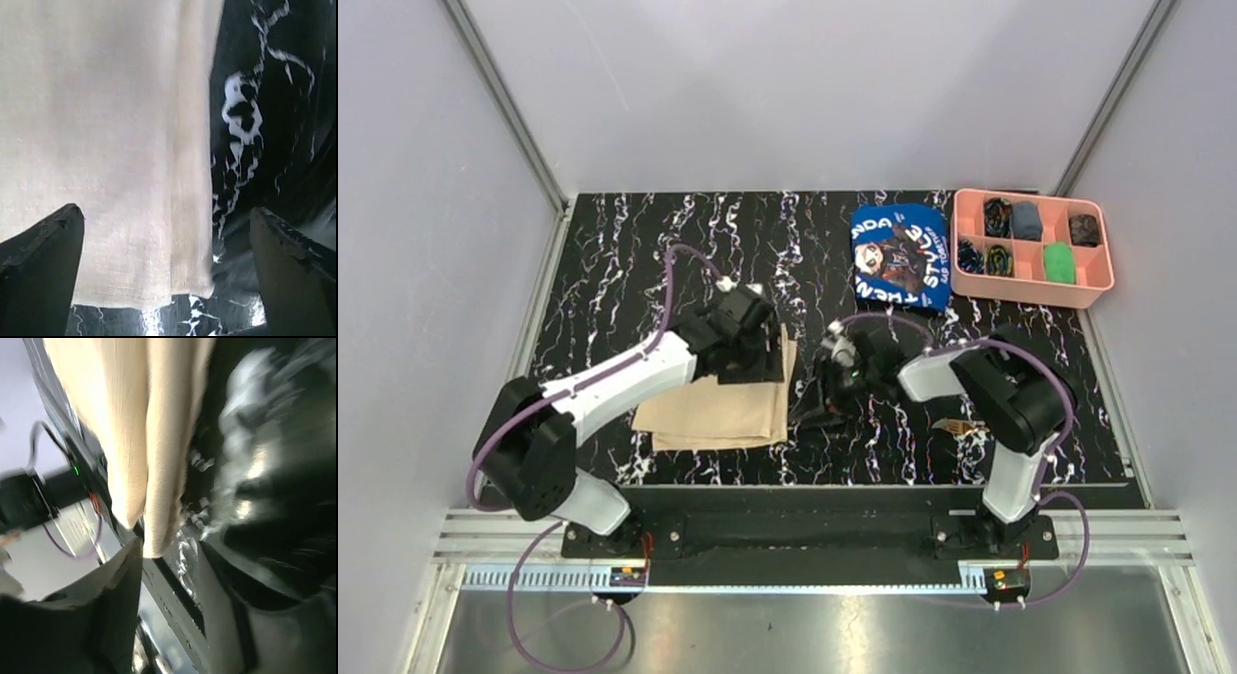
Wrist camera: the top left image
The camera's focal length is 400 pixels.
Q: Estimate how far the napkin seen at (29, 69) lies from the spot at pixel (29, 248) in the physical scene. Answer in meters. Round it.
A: 0.12 meters
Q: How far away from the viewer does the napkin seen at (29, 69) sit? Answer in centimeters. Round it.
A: 19 centimeters
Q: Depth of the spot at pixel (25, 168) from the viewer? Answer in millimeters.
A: 214 millimeters
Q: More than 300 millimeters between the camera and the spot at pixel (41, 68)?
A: nope
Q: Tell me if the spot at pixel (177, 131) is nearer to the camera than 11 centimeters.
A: nope
